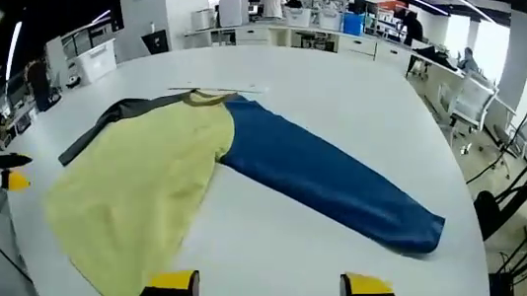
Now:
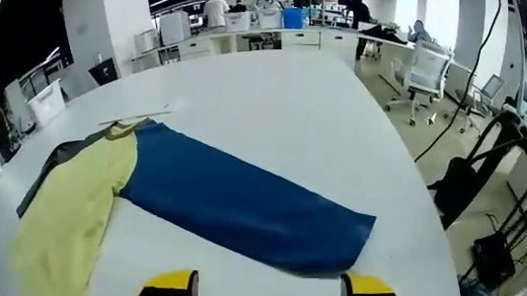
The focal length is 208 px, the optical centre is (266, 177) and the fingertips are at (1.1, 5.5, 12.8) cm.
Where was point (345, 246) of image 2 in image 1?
[427, 236]
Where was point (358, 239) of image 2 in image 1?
[435, 232]
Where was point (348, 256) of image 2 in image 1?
[429, 244]
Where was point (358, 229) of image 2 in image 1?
[434, 225]
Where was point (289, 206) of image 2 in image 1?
[387, 199]
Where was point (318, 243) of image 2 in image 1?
[409, 230]
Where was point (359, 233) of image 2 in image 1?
[435, 228]
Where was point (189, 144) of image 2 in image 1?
[289, 126]
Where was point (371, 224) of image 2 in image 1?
[442, 223]
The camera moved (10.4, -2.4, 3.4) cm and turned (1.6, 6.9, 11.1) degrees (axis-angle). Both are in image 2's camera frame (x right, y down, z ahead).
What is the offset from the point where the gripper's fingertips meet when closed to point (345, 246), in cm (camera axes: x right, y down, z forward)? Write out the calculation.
Same point in image 1: (427, 236)
Lens distortion: too large to triangulate
Estimated depth: about 16.9 cm
Right of the camera: about 7.0 cm
Down from the camera: about 6.1 cm
Offset = (right, down, depth) - fingertips = (7.0, 6.1, 16.9) - (1.1, 5.5, 12.8) = (5.9, 0.6, 4.1) cm
Would the fingertips close on that exact spot? no
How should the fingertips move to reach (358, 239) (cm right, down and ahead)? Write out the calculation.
Same point in image 1: (435, 232)
Lens distortion: too large to triangulate
Estimated depth: about 17.1 cm
Right of the camera: about 8.4 cm
Down from the camera: about 5.7 cm
Offset = (right, down, depth) - fingertips = (8.4, 5.7, 17.1) - (1.1, 5.5, 12.8) = (7.3, 0.2, 4.3) cm
Would the fingertips close on that exact spot? no
